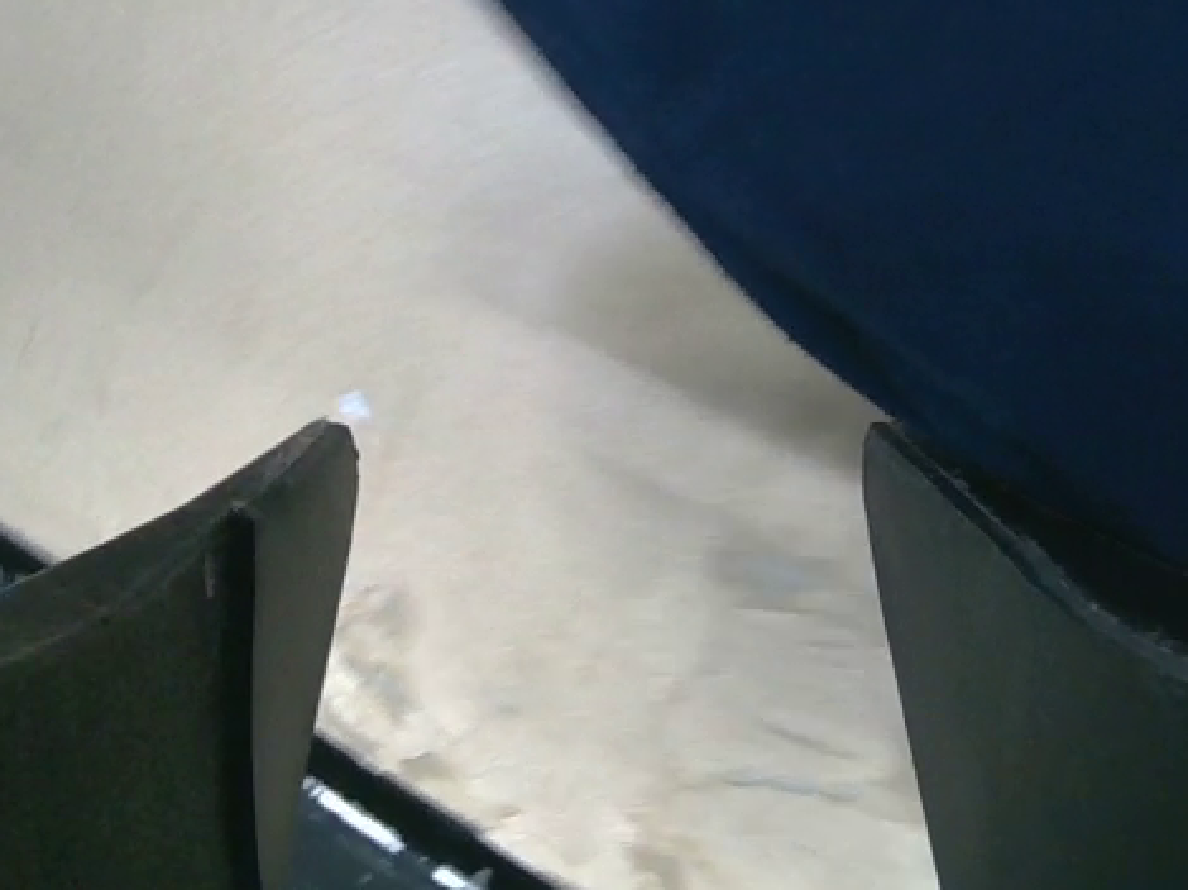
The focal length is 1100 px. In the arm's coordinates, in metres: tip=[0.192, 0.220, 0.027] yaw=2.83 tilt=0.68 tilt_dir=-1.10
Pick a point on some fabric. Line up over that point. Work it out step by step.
Fabric: pixel (1110, 34)
Spot straight below the gripper: (676, 384)
Gap right in the image: about 0.051 m
Gap up in the image: about 0.055 m
Image right, in the arm's axes = (cos(yaw), sin(yaw)) = (cos(2.83), sin(2.83)) = (-0.952, 0.307)
Image up, in the arm's axes = (-sin(yaw), cos(yaw)) = (-0.307, -0.952)
Move = gap right * image right + gap up * image up = 0.051 * (-0.952, 0.307) + 0.055 * (-0.307, -0.952) = (-0.065, -0.037) m
New position = tip + move = (0.192, 0.220) + (-0.065, -0.037) = (0.127, 0.183) m
Distance to move = sqrt((-0.065)^2 + (-0.037)^2) = 0.075 m
Lined up to begin with (within 0.02 m)? 0.075 >= 0.02, so no
